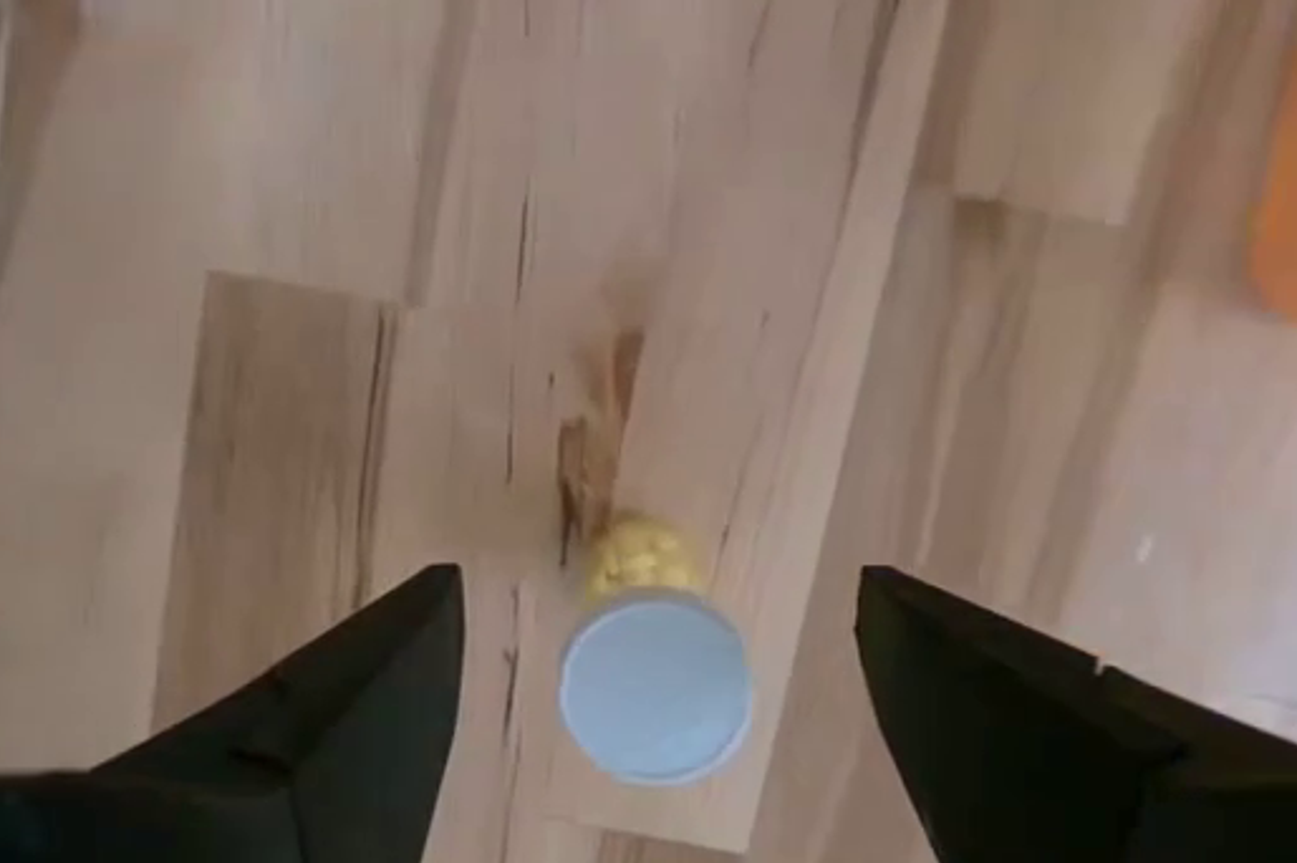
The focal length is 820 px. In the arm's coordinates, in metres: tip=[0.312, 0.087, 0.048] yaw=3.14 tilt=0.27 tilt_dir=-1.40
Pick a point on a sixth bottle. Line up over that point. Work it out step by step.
Sixth bottle: pixel (654, 687)
Going straight down, the gripper lands at: (671, 598)
Offset right in the picture ≈ -0.002 m
Offset up in the picture ≈ -0.011 m
Picture right, in the arm's axes = (cos(yaw), sin(yaw)) = (cos(3.14), sin(3.14)) = (-1.000, 0.002)
Picture up, in the arm's axes = (-sin(yaw), cos(yaw)) = (-0.002, -1.000)
Move = offset right * picture right + offset up * picture up = -0.002 * (-1.000, 0.002) + (-0.011) * (-0.002, -1.000) = (0.002, 0.011) m
Target = tip + move = (0.312, 0.087) + (0.002, 0.011) = (0.314, 0.098) m
Length of the move = sqrt(0.002^2 + 0.011^2) = 0.011 m
Lined up to begin with (within 0.02 m)? 0.011 < 0.02, so yes
